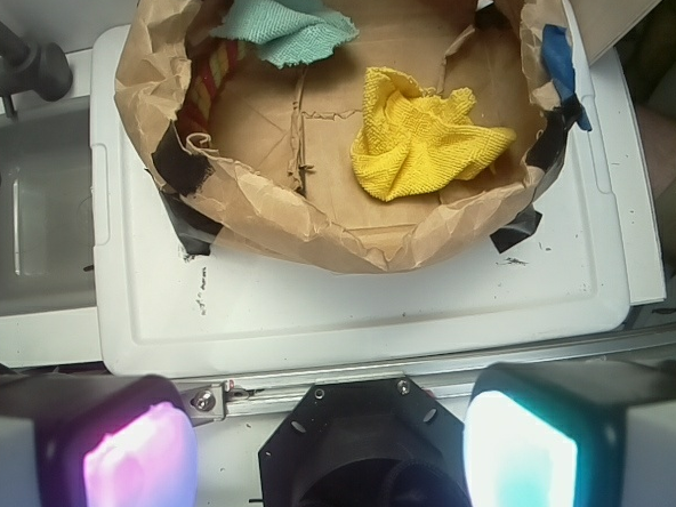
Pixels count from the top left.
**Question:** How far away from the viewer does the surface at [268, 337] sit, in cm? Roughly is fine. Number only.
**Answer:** 28

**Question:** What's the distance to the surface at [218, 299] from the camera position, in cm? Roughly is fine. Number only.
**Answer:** 28

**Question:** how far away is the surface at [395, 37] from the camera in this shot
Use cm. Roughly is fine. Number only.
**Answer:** 30

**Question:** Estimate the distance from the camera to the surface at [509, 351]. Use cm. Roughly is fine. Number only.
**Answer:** 28

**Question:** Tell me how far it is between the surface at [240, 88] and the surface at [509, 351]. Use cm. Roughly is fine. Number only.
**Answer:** 29

